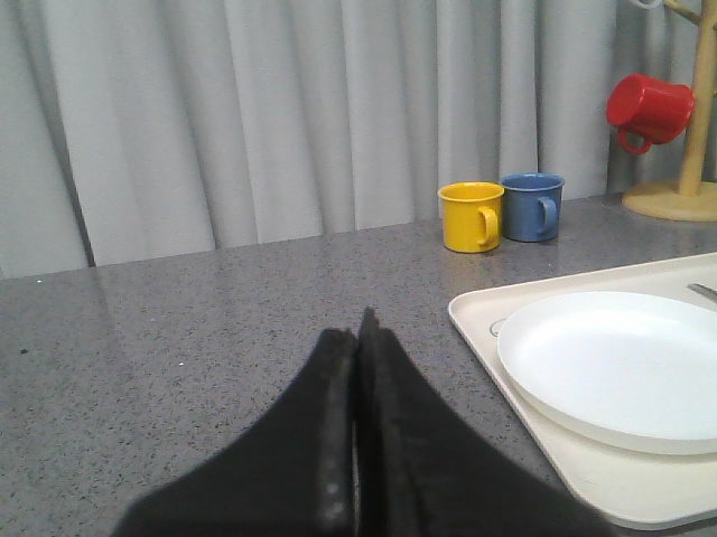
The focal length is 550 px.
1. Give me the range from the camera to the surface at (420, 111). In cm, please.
about 75.8 cm
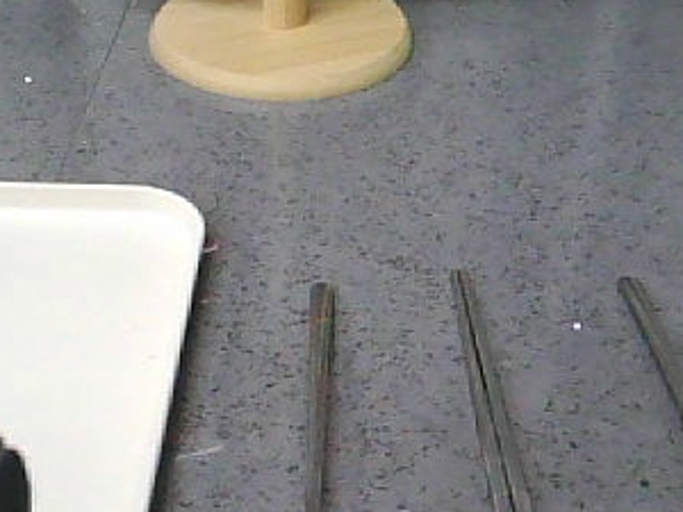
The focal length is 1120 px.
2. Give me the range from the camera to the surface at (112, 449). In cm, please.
about 38.6 cm
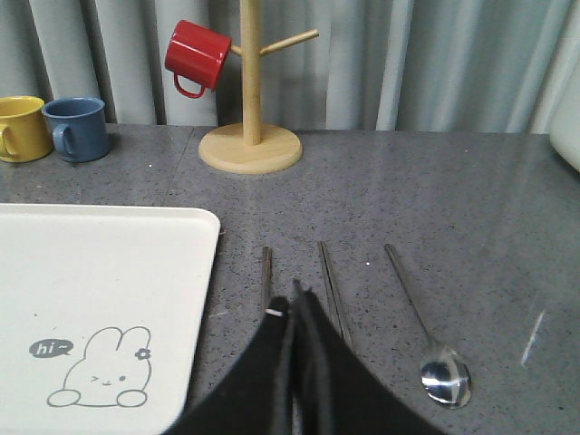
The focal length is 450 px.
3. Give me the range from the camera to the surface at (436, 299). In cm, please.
about 40.7 cm
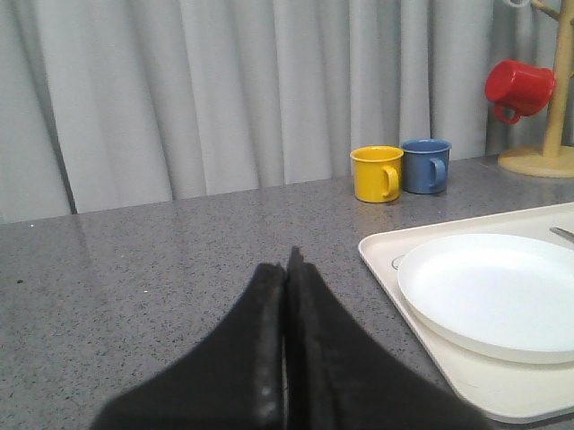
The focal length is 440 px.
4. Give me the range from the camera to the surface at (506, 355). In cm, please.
about 32.9 cm
